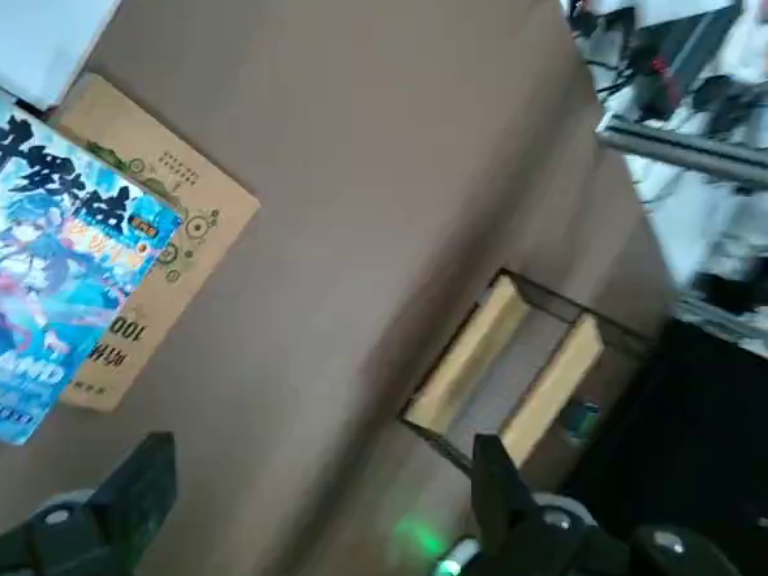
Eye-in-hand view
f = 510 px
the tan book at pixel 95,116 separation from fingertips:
0.294 m
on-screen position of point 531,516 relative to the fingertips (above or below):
below
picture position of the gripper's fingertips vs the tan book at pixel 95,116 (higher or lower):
lower
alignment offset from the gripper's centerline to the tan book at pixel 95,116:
left 0.170 m, then up 0.135 m
